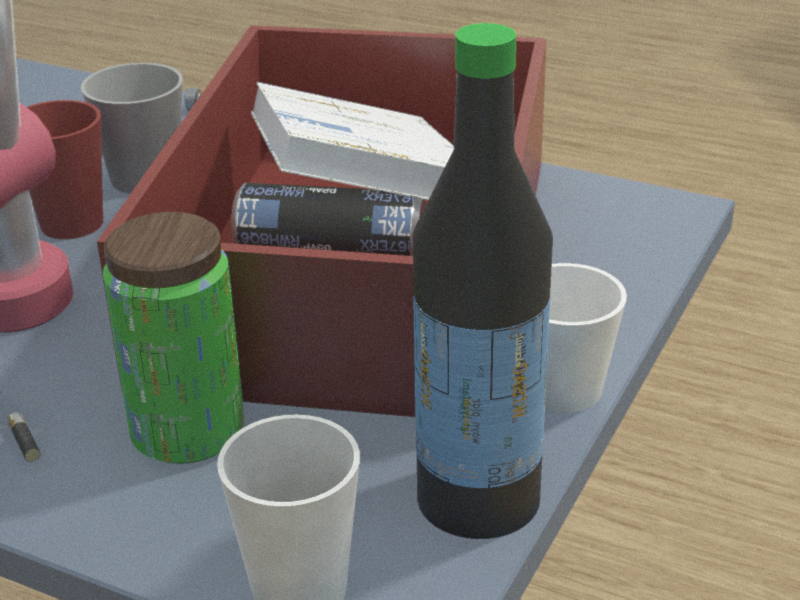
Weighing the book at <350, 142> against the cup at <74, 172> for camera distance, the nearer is the book.
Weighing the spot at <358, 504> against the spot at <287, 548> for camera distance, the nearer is the spot at <287, 548>.
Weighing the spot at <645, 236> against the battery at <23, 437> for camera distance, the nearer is the battery at <23, 437>.
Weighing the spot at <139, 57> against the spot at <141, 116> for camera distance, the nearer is the spot at <141, 116>.
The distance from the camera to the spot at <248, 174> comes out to 116.3cm.
